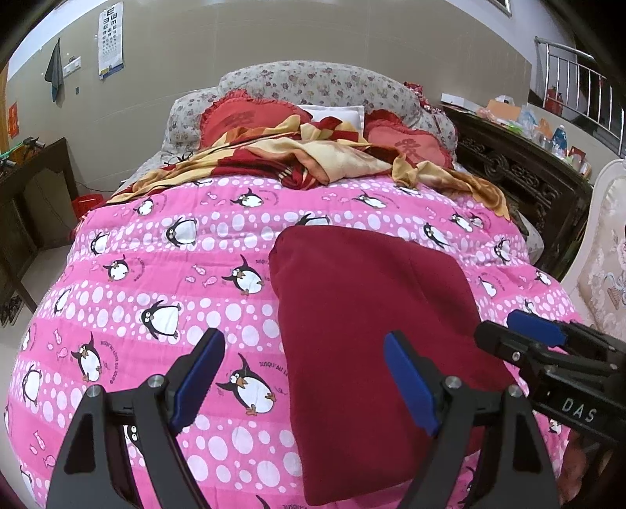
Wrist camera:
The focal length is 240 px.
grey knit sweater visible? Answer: no
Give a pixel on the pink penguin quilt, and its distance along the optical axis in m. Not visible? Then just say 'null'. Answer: [157, 282], 0.270 m
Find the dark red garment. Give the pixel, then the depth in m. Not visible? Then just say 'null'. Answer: [376, 333], 0.177 m
